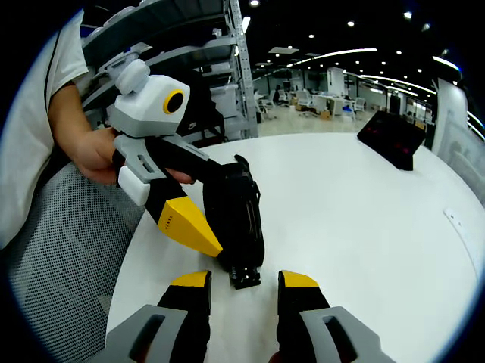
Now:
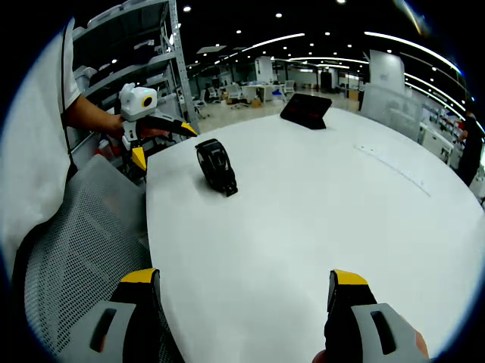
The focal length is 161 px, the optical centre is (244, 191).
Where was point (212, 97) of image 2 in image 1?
[281, 100]
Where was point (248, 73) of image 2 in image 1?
[320, 83]
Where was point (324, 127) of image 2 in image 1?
[412, 169]
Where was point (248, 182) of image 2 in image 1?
[287, 268]
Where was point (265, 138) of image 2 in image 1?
[338, 170]
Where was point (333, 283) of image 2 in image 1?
on the gripper
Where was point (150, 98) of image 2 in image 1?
moved
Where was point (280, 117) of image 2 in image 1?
[357, 138]
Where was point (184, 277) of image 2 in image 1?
out of view
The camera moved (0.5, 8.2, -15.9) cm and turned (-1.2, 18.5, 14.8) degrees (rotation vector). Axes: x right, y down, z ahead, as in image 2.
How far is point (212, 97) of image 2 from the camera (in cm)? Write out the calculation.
Same point in image 1: (281, 100)
Lens distortion: too large to triangulate
Depth by eye ≈ 477.3 cm
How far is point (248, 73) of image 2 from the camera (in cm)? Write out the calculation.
Same point in image 1: (320, 83)
Lens distortion: too large to triangulate
Depth by eye ≈ 489.1 cm
